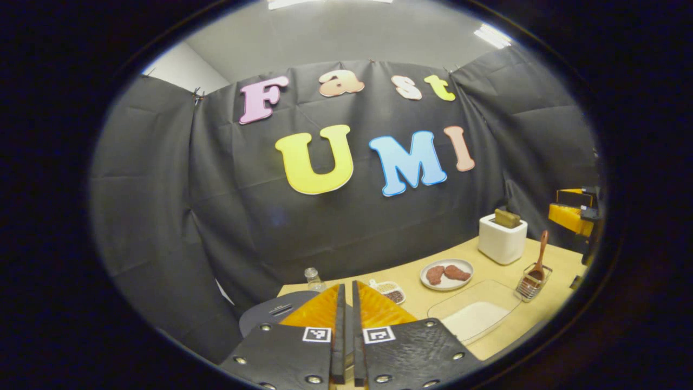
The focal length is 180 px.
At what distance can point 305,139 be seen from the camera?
743 millimetres

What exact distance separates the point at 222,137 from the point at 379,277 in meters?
1.11

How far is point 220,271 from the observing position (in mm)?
635

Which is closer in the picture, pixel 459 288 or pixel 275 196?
pixel 459 288

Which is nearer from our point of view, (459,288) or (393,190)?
(459,288)

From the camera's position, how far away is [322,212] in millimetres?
759

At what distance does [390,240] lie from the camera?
2.644ft

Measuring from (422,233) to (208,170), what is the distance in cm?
115.9

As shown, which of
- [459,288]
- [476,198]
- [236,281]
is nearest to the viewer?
[459,288]

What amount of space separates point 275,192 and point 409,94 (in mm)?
916

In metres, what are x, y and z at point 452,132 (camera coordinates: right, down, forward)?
(0.611, -0.435, 0.791)

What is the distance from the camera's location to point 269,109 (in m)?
0.72

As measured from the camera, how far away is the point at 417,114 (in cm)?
77.0

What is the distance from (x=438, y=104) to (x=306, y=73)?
79.5 centimetres

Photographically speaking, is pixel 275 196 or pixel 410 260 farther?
pixel 410 260

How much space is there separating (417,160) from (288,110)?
0.70 meters

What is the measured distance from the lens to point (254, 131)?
2.349 ft

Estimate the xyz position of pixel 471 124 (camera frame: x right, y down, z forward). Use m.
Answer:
(0.802, -0.543, 0.793)

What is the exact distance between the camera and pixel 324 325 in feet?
0.24

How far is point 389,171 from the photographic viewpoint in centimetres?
78.0

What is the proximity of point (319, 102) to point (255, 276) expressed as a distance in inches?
41.04

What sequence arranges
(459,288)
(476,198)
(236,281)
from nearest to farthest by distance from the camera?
(459,288) < (236,281) < (476,198)

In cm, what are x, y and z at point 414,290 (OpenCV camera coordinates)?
(25.2, 38.4, 52.1)
